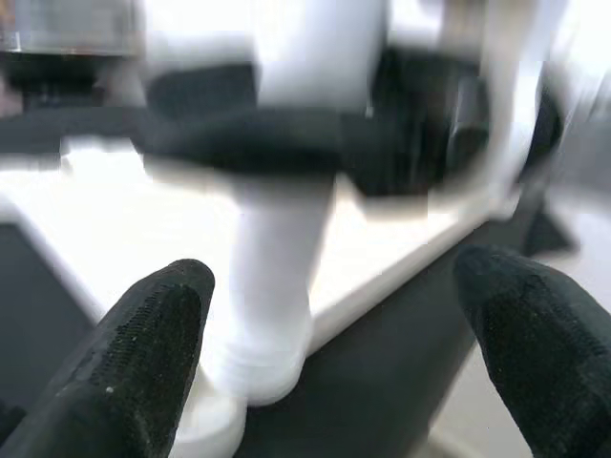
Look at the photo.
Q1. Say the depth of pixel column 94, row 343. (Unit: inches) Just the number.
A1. 2.5

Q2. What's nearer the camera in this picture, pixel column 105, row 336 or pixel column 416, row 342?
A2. pixel column 105, row 336

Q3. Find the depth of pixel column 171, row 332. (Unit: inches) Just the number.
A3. 2.9

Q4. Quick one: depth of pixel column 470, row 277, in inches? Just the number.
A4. 3.6

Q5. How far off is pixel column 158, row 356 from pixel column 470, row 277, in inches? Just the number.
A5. 2.8

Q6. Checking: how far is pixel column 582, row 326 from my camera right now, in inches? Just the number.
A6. 2.5

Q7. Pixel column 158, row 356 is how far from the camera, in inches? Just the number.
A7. 2.7

